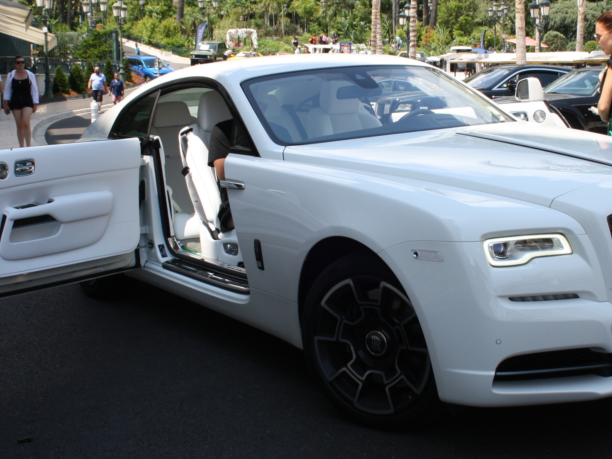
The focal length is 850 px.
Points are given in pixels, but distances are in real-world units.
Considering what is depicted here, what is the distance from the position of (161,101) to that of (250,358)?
209 centimetres

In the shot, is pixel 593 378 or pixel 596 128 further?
pixel 596 128

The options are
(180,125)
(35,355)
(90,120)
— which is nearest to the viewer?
(35,355)

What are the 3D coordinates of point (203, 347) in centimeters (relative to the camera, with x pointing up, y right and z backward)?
(-66, -57, -485)

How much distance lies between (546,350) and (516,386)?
7.1 inches

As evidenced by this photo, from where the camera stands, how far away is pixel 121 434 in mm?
3741

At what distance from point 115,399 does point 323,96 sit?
6.07 ft

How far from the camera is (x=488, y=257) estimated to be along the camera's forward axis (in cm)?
302

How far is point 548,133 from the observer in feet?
14.7

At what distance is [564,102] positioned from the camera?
13442 millimetres

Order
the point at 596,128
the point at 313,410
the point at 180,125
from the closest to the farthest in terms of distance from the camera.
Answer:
the point at 313,410 → the point at 180,125 → the point at 596,128

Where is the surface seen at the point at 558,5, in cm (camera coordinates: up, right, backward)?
(1984, 2236, -7305)

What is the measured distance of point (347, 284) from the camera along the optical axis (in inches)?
139

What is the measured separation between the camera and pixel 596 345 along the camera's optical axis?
9.97 ft

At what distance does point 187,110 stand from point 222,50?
210 feet

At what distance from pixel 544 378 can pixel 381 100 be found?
2008mm

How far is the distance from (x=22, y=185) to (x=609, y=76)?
385 cm

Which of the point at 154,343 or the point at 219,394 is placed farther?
the point at 154,343

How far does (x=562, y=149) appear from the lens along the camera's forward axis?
12.9 feet

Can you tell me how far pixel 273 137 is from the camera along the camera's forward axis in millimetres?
4242

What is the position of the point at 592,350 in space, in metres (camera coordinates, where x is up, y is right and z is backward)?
(-0.45, 1.06, -3.10)

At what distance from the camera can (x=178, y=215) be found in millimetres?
5987
